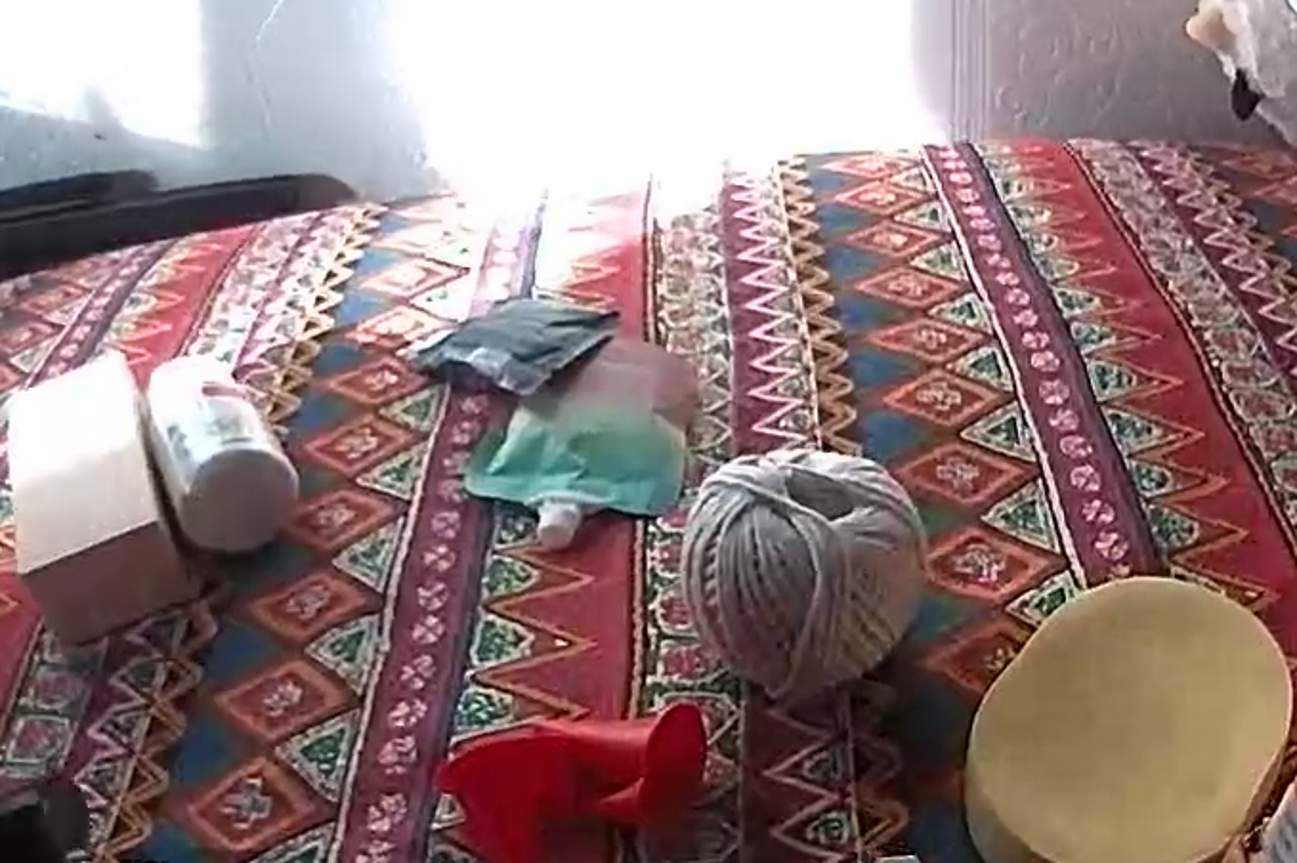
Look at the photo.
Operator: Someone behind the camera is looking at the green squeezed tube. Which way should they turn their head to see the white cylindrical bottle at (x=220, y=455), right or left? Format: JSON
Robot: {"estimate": "left"}
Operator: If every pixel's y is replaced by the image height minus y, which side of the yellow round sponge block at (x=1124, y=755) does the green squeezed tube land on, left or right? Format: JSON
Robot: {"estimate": "left"}
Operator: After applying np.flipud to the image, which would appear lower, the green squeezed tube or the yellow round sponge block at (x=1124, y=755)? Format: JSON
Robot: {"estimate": "the green squeezed tube"}
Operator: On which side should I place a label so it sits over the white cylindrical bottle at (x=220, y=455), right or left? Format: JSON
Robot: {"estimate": "left"}
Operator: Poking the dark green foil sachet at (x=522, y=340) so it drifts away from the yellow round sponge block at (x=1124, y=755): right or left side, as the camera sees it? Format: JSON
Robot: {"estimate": "right"}
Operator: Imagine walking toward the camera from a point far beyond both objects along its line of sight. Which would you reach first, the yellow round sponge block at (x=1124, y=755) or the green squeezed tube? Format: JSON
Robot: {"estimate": "the green squeezed tube"}
